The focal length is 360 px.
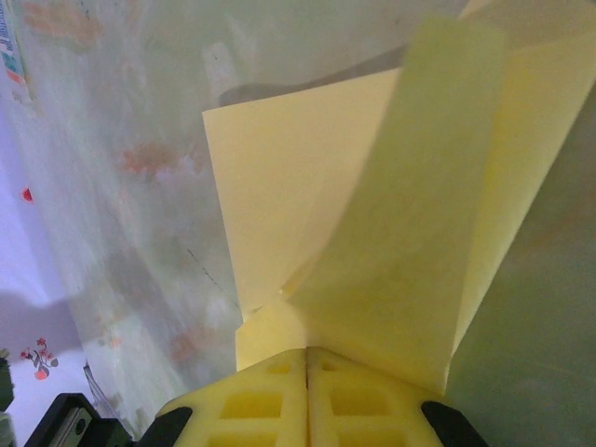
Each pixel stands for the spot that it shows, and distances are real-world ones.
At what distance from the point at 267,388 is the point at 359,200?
41 mm

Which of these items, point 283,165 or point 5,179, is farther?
point 5,179

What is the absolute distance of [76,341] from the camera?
647 mm

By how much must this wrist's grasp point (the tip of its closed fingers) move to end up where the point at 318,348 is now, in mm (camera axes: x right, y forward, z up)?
(2, -5, 6)

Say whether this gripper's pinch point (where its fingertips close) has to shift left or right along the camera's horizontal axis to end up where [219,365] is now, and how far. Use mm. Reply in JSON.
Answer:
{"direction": "left", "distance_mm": 35}

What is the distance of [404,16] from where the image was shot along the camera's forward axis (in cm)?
5.3

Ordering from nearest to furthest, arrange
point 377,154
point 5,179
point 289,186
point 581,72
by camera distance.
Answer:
point 581,72, point 377,154, point 289,186, point 5,179

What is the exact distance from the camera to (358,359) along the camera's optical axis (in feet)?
0.262

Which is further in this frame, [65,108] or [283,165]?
[65,108]

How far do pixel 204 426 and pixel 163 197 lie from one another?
4.03 inches

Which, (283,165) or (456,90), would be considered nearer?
(456,90)

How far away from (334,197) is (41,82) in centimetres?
28.8

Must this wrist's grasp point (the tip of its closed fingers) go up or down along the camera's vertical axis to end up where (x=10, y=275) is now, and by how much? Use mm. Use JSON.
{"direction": "down", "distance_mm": 47}

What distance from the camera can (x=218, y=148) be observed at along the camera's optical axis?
102mm

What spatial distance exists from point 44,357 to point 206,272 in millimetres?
666

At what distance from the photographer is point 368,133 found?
64 mm

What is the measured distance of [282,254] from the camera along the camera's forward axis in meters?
0.092

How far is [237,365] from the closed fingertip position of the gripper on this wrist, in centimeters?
4.9

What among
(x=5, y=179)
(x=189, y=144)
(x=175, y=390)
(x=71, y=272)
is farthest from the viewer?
(x=5, y=179)

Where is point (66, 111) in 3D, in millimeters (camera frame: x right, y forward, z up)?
(-149, 228, 72)

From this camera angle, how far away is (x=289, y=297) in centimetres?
9.4

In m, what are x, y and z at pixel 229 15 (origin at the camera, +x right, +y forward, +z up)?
(-0.016, 0.083, 0.048)

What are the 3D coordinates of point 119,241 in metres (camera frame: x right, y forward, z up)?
(-0.107, 0.214, -0.010)

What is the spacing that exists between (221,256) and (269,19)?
7.2cm

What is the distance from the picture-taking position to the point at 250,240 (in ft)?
0.334

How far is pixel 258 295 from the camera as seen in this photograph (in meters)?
0.106

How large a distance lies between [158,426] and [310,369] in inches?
1.24
